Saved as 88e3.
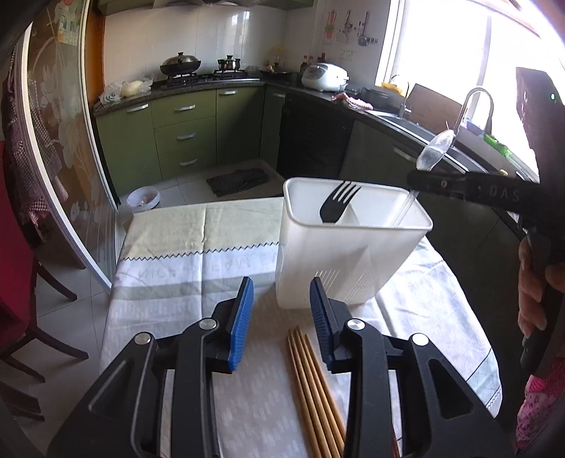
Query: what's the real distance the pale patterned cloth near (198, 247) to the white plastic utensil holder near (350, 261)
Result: 23.8 centimeters.
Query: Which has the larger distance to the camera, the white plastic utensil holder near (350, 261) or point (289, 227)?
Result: The white plastic utensil holder near (350, 261).
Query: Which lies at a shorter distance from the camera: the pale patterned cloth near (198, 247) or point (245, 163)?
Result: The pale patterned cloth near (198, 247).
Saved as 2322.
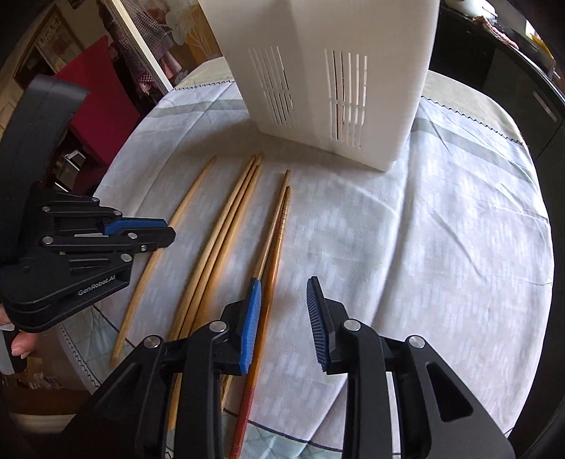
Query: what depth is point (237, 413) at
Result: 11.4 centimeters.
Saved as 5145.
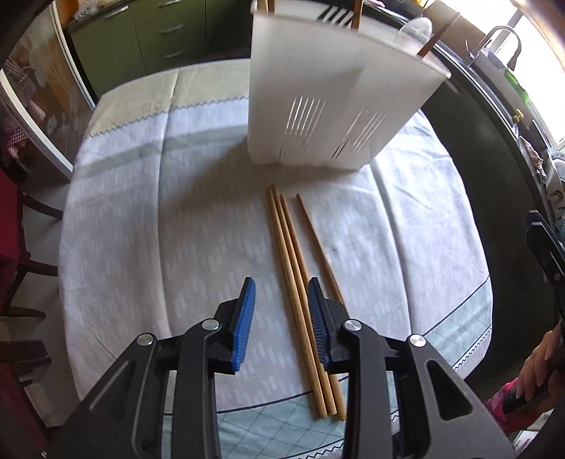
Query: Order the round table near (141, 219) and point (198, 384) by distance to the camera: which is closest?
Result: Point (198, 384).
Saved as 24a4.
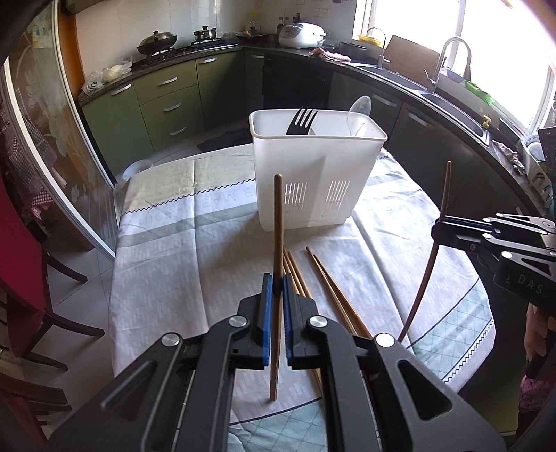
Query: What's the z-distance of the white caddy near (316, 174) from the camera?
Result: 22.6 centimeters.
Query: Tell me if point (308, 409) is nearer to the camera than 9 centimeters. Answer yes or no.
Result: No.
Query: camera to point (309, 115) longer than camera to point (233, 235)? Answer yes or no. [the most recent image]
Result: No.
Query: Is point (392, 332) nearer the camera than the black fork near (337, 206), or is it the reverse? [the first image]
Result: The black fork near (337, 206).
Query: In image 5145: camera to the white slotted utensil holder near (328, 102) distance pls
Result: 13.6 centimeters.
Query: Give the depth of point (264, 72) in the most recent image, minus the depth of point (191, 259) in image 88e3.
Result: 92.1 centimeters.
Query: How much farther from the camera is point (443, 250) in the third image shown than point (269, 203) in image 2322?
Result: 6.5 centimeters.
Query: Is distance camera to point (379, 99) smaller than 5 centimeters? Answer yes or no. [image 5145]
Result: No.
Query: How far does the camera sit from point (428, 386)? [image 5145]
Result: 4.2 centimeters.
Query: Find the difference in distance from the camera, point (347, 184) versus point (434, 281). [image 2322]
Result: 4.0 centimeters.
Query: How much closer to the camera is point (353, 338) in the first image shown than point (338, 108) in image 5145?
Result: 6.9 centimeters.
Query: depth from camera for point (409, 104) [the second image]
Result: 9.0 centimeters.
